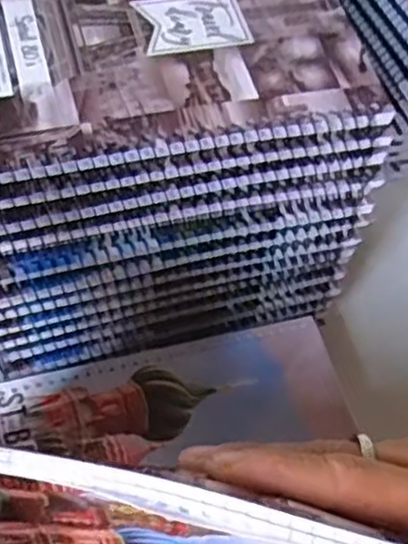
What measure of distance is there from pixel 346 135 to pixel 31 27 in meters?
0.148

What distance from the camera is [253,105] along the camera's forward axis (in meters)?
0.318

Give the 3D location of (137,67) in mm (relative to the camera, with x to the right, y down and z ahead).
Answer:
(-30, -88, 323)

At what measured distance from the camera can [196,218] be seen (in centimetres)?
33.9

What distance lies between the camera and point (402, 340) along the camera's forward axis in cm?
45.9

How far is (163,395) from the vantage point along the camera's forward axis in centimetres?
37.0

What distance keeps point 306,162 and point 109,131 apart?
90 millimetres

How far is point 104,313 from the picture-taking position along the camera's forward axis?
369mm

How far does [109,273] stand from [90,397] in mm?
67

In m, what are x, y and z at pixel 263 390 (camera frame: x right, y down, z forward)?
(0.031, 0.063, 0.377)

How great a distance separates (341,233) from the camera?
382 mm

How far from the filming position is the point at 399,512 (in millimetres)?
216

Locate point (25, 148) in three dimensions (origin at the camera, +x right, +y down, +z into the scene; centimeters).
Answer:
(-7.2, -4.9, 29.5)

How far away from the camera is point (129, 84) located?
31.8 centimetres

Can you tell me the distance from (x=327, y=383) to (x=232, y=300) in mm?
68

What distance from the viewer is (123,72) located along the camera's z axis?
32.2 centimetres
